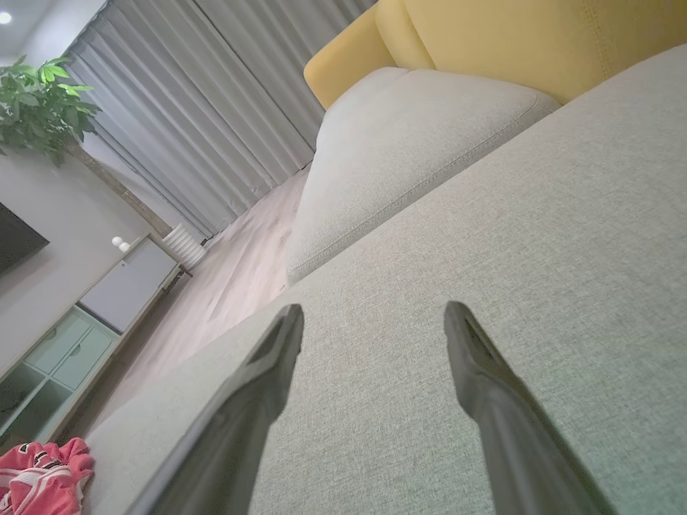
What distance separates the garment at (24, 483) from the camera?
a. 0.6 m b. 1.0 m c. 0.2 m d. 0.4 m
d. 0.4 m
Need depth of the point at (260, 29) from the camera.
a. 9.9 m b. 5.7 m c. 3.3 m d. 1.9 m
c. 3.3 m
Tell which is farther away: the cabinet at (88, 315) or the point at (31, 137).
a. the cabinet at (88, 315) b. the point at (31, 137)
b. the point at (31, 137)
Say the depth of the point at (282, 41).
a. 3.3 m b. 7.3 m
a. 3.3 m
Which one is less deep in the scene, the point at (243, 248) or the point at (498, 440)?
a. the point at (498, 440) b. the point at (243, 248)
a. the point at (498, 440)
